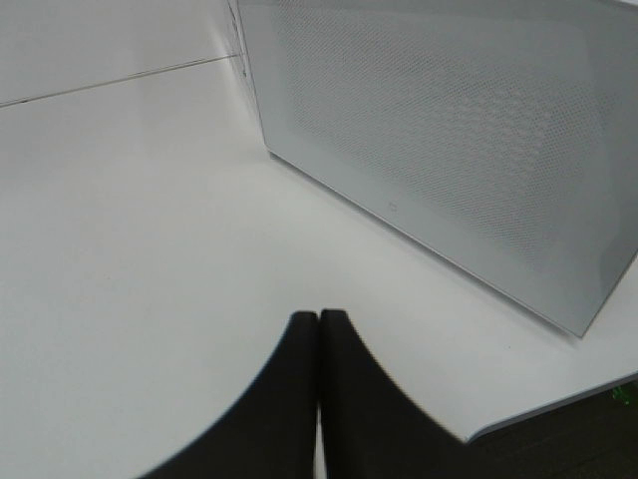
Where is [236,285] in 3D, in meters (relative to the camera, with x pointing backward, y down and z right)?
(-0.429, 0.059, -0.070)

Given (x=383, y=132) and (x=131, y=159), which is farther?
(x=131, y=159)

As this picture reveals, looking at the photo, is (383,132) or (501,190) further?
(383,132)

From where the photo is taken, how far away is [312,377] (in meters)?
0.087

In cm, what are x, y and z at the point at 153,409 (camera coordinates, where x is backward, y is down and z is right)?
(-36.0, 13.9, -11.9)

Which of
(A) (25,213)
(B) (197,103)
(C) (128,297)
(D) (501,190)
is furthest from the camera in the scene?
(B) (197,103)

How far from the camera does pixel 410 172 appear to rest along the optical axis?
0.390 metres

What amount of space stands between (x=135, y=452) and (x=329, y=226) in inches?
9.50

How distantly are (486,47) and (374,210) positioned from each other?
21.2cm

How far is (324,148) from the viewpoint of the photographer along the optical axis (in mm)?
466

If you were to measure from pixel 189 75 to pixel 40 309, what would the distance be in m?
0.371

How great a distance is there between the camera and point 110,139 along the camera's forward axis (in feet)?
1.930

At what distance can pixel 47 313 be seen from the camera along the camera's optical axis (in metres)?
0.426

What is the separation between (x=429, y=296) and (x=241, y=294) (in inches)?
6.22

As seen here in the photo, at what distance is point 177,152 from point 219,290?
0.207m

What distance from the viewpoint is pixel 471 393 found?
13.81 inches

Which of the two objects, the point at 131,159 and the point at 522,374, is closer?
the point at 522,374

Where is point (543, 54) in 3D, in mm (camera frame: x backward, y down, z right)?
(-255, -84, 117)

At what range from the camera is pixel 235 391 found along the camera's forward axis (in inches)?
14.33

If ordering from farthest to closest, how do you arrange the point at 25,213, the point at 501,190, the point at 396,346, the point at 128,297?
the point at 25,213 > the point at 128,297 > the point at 396,346 > the point at 501,190

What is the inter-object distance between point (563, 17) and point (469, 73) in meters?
0.065

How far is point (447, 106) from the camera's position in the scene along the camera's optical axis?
0.324m

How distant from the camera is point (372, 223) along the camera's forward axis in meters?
0.467
